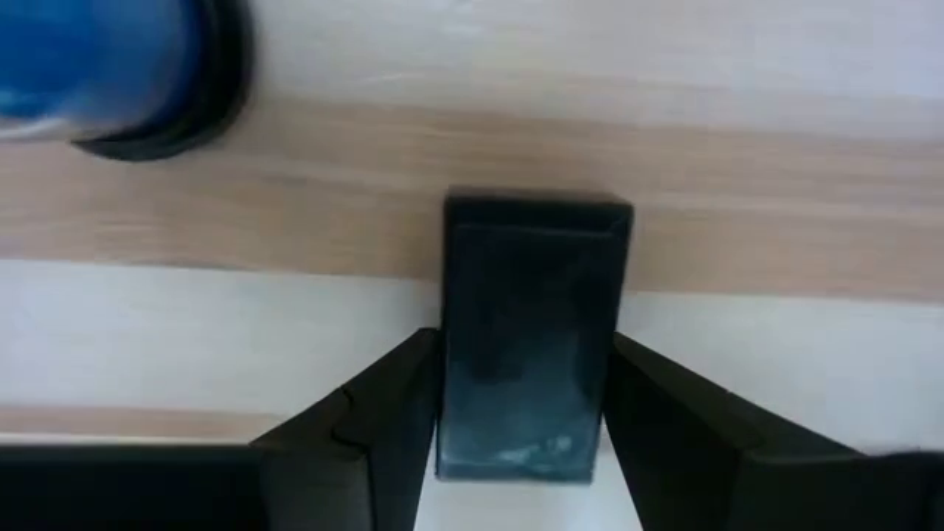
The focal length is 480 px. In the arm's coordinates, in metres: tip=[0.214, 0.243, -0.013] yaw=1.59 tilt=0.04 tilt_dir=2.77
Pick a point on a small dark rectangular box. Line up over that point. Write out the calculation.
Small dark rectangular box: pixel (536, 248)
Where the gripper would land: (518, 349)
Gap right in the picture ~ 0.001 m
Gap up in the picture ~ 0.028 m
Picture right, in the arm's axes = (cos(yaw), sin(yaw)) = (cos(1.59), sin(1.59)) = (-0.019, 1.000)
Picture up, in the arm's axes = (-sin(yaw), cos(yaw)) = (-1.000, -0.019)
Move = gap right * picture right + gap up * picture up = 0.001 * (-0.019, 1.000) + 0.028 * (-1.000, -0.019) = (-0.028, 0.000) m
Goal = tip + move = (0.214, 0.243) + (-0.028, 0.000) = (0.186, 0.243) m
Length of the move = sqrt((-0.028)**2 + 0.000**2) = 0.028 m
Lined up before the move (within 0.02 m)? 0.028 >= 0.02, so no
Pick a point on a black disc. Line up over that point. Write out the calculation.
Black disc: pixel (201, 120)
Where the gripper would land: (518, 349)
Gap right in the picture ~ -0.060 m
Gap up in the picture ~ 0.050 m
Picture right, in the arm's axes = (cos(yaw), sin(yaw)) = (cos(1.59), sin(1.59)) = (-0.019, 1.000)
Picture up, in the arm's axes = (-sin(yaw), cos(yaw)) = (-1.000, -0.019)
Move = gap right * picture right + gap up * picture up = -0.060 * (-0.019, 1.000) + 0.050 * (-1.000, -0.019) = (-0.049, -0.061) m
Goal = tip + move = (0.214, 0.243) + (-0.049, -0.061) = (0.165, 0.182) m
Length of the move = sqrt((-0.049)**2 + (-0.061)**2) = 0.078 m
Lined up before the move (within 0.02 m)? 0.078 >= 0.02, so no
